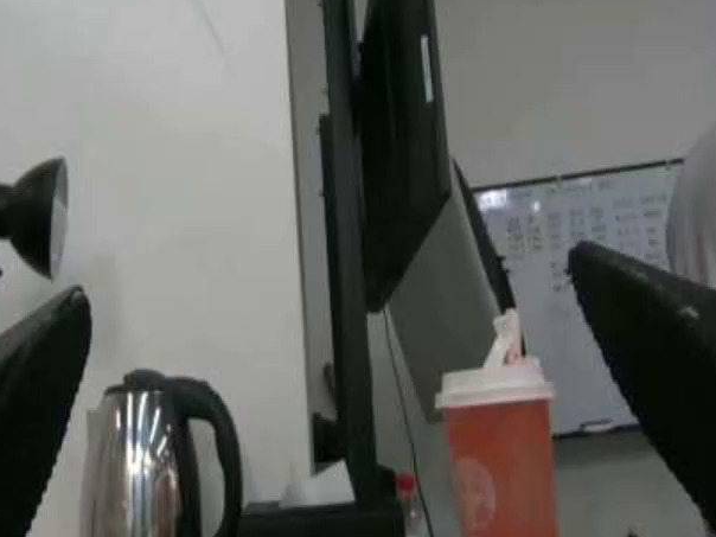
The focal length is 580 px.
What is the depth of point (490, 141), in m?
2.865
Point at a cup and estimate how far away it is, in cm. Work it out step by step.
Position in the image: (493, 407)
Edge pixels: (457, 508), (554, 492)
Span in pixels = sqrt((554 - 457)^2 + (508 - 492)^2) = 98 px
Actual span ≈ 7.0 cm
Depth = focal length * actual span / span in pixels = 580 * 7.0 / 98 = 41.4 cm
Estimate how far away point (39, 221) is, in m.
0.719
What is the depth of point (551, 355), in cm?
248.7
